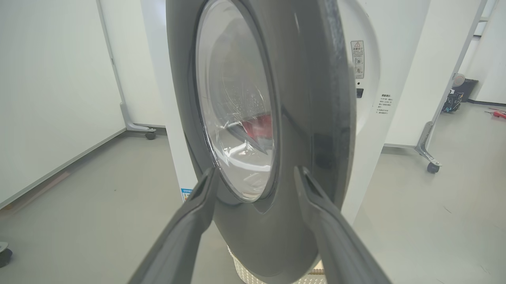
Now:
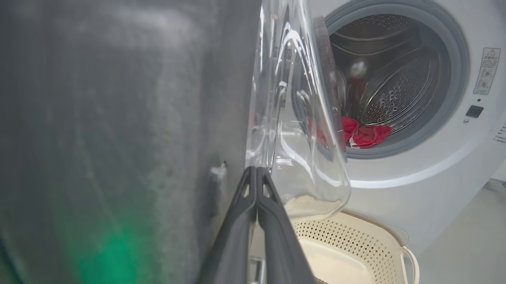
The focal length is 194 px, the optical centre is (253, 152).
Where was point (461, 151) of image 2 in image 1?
[356, 126]
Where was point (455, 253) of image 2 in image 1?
[384, 212]
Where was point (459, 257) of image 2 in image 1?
[388, 215]
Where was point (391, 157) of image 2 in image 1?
hidden
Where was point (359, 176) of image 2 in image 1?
hidden
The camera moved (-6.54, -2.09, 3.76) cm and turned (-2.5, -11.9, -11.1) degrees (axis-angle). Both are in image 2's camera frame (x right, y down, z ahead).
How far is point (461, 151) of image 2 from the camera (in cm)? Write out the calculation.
Same point in image 1: (356, 126)
Lens distortion: too large to triangulate
Depth ≈ 37.9 cm
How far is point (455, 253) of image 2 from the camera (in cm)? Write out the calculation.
Same point in image 1: (384, 212)
Lens distortion: too large to triangulate
Depth ≈ 61.5 cm
